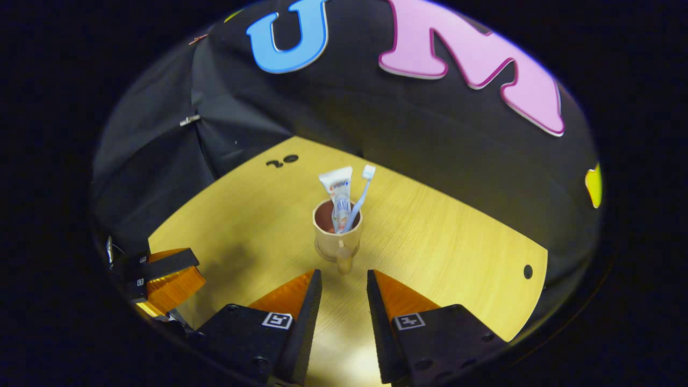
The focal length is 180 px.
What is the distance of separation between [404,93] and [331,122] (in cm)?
24.3

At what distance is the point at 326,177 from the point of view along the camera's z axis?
262 mm

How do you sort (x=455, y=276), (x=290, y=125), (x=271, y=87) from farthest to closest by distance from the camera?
(x=290, y=125), (x=271, y=87), (x=455, y=276)

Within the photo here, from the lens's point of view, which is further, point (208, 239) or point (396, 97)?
point (208, 239)

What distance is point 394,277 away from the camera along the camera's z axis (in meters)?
0.279

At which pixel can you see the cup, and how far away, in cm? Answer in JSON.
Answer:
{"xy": [336, 239], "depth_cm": 24.2}

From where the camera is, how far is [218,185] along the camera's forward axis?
474 millimetres

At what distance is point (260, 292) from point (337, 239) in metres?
0.203

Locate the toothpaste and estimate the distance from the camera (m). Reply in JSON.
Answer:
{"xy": [339, 193], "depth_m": 0.256}

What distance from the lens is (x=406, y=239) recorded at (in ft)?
1.102

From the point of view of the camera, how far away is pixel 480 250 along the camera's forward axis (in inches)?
11.59

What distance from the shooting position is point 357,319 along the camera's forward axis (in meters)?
0.221

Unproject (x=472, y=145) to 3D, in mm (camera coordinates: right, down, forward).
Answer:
(255, -119, 256)

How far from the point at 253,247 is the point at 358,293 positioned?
243mm

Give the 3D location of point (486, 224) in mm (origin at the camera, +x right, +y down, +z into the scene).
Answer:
(383, 81, 343)

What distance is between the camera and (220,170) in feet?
2.538

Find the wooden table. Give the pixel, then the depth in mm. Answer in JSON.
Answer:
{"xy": [440, 237], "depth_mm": 333}

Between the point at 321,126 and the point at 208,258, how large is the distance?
52.7 cm

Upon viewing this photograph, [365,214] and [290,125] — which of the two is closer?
[365,214]

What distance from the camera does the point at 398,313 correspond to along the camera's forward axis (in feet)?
0.245
